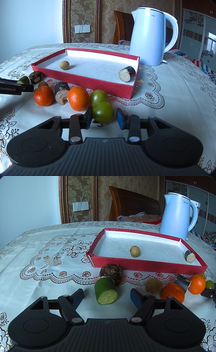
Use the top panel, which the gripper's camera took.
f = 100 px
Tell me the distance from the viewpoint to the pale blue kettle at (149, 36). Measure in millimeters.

Looks like 321 mm.

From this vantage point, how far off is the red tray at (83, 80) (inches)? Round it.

Estimated at 8 in.

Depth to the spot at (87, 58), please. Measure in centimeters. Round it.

The spot at (87, 58) sits about 38 cm away.

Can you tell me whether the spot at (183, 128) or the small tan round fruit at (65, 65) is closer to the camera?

That's the spot at (183, 128).

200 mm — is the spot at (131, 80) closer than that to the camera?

no

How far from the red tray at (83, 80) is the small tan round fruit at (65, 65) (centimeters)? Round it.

Looks like 12 cm.

